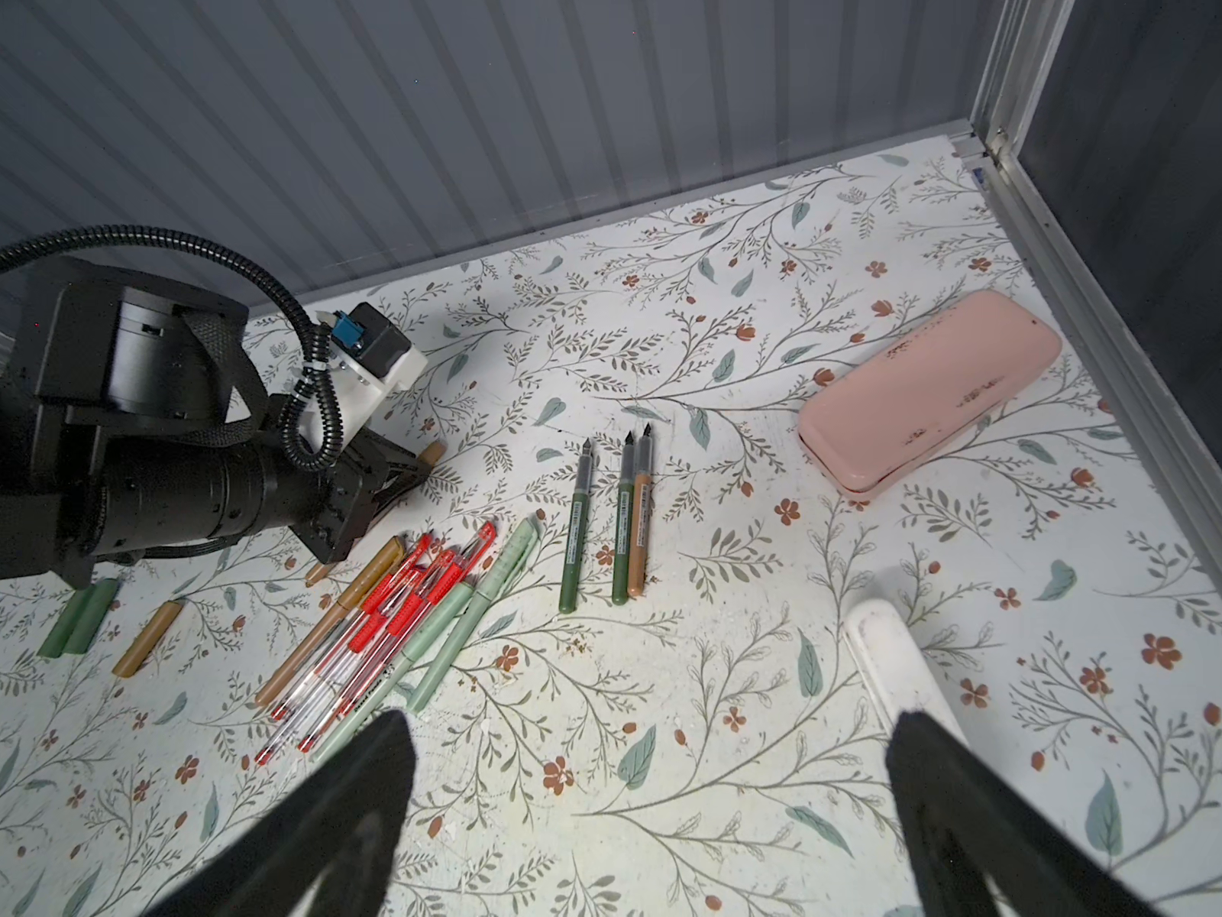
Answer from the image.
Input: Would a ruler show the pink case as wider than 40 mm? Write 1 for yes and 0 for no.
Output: 1
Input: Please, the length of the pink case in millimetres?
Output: About 167 mm.
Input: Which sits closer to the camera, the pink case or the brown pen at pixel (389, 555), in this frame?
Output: The pink case.
